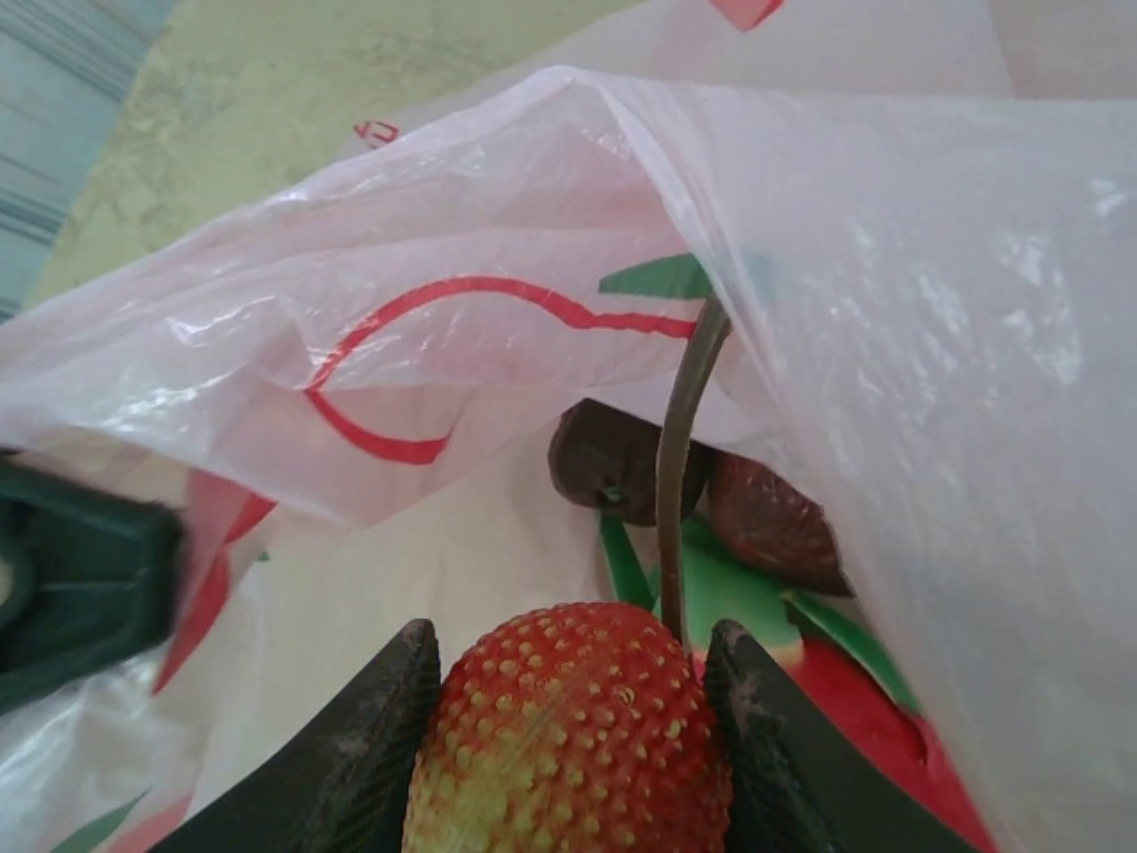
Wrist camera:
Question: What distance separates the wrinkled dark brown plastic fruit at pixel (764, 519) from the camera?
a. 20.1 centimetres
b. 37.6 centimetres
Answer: a

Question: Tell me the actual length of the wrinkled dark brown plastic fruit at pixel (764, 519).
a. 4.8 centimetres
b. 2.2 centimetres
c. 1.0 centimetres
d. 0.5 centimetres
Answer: a

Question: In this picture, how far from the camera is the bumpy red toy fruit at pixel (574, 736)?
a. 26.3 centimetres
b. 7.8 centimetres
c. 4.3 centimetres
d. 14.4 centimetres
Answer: b

